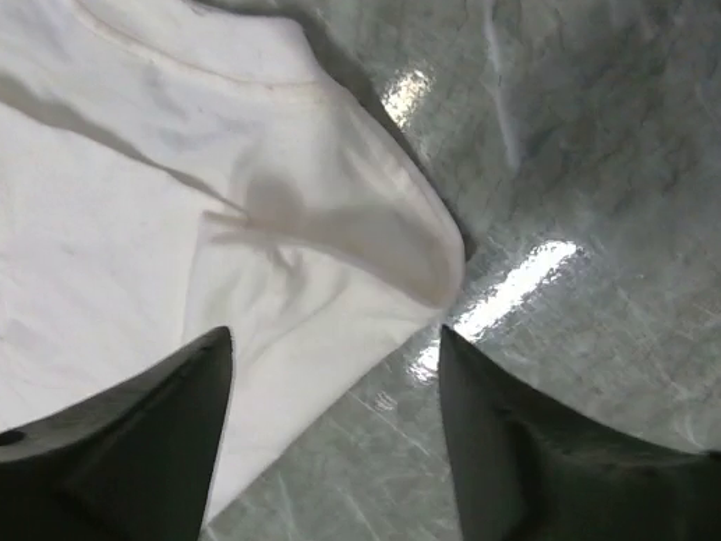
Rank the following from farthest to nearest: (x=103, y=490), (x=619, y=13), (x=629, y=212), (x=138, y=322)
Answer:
(x=138, y=322), (x=629, y=212), (x=619, y=13), (x=103, y=490)

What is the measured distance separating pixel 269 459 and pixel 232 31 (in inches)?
8.06

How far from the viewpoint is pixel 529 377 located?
0.20 m

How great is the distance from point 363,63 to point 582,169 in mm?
74

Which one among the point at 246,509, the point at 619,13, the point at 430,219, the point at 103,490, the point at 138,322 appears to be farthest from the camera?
the point at 246,509

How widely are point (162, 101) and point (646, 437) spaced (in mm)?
216

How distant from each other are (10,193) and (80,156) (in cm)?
6.1

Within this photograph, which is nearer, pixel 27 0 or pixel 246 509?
pixel 27 0

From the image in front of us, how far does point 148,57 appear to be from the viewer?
0.20 meters

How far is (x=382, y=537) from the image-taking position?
27.7 centimetres

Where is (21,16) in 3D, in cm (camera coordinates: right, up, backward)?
(-13.5, 10.2, -21.5)

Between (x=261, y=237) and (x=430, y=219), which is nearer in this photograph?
(x=430, y=219)

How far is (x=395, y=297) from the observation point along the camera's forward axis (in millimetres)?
201

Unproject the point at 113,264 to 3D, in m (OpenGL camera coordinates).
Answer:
(-0.120, 0.003, -0.263)

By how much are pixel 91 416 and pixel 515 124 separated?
135 millimetres

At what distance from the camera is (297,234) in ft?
0.70

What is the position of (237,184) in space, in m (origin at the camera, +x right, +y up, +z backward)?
(-0.048, 0.033, -0.213)

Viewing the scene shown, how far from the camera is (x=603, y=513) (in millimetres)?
51

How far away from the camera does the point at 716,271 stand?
159 mm

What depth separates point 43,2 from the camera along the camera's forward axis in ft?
0.68

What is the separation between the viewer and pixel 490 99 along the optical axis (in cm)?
16.3

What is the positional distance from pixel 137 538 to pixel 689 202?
0.16 m

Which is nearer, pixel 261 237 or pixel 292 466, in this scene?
pixel 261 237
